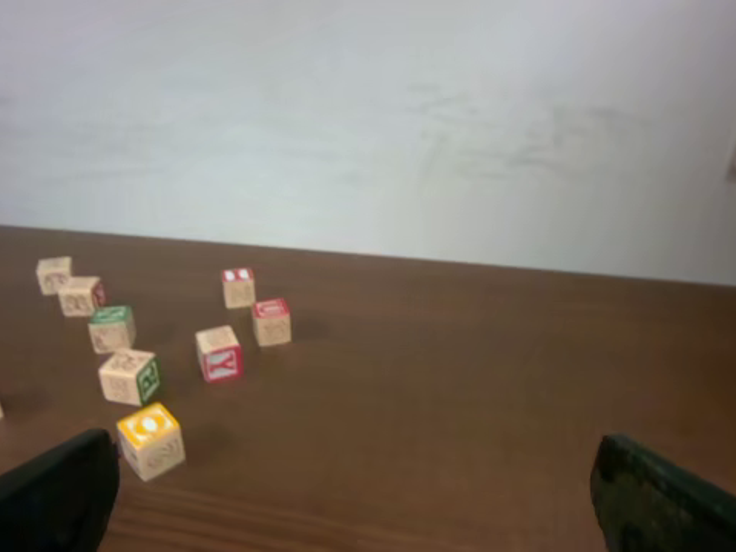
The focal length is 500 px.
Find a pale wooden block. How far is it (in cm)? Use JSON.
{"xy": [151, 439], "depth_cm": 30.8}
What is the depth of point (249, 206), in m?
0.641
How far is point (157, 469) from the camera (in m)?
0.318
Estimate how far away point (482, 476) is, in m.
0.329
